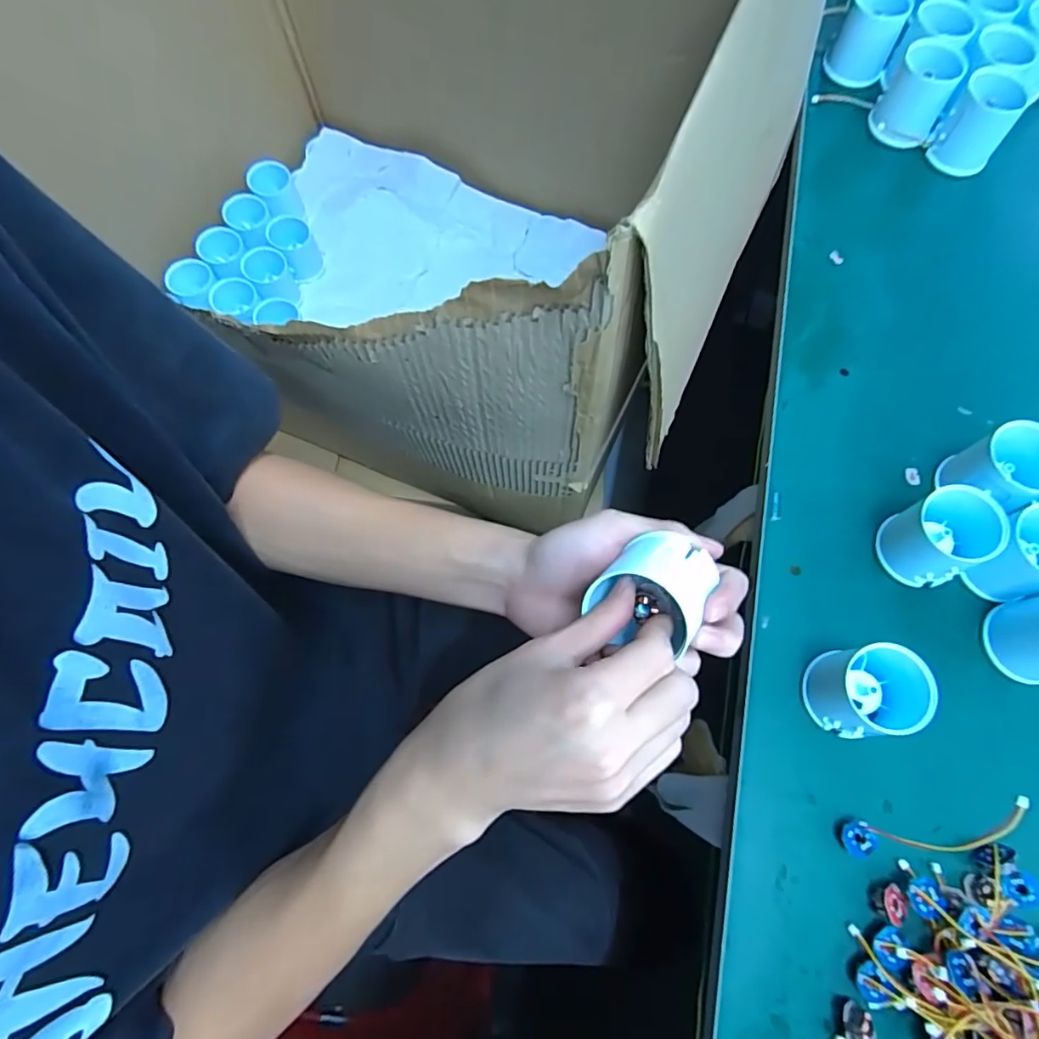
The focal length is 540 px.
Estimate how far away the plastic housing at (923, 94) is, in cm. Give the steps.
Edge pixels: (947, 41), (886, 146)
True span ≈ 10.8 cm
Span in the image = √((947 − 886)² + (146 − 41)²) = 121 px
Depth = focal length × true span ÷ span in the image = 540 × 10.8 ÷ 121 = 48.2 cm
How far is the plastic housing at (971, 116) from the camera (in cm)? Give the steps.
Edge pixels: (1010, 73), (943, 174)
True span ≈ 10.6 cm
Span in the image = √((1010 − 943)² + (174 − 73)²) = 121 px
Depth = focal length × true span ÷ span in the image = 540 × 10.6 ÷ 121 = 47.3 cm
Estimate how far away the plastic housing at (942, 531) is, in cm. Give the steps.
Edge pixels: (880, 565), (1000, 505)
True span ≈ 9.0 cm
Span in the image = √((1000 − 880)² + (565 − 505)²) = 134 px
Depth = focal length × true span ÷ span in the image = 540 × 9.0 ÷ 134 = 36.3 cm
